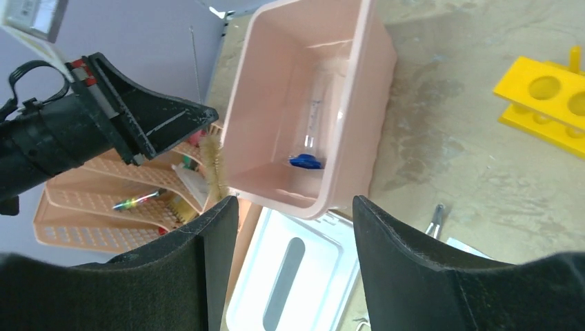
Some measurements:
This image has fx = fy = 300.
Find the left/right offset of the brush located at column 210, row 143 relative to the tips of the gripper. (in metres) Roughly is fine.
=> 0.09 to the left
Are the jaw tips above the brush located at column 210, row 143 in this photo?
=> no
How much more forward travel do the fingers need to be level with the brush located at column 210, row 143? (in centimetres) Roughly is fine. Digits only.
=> 13
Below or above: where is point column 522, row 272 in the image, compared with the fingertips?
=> below
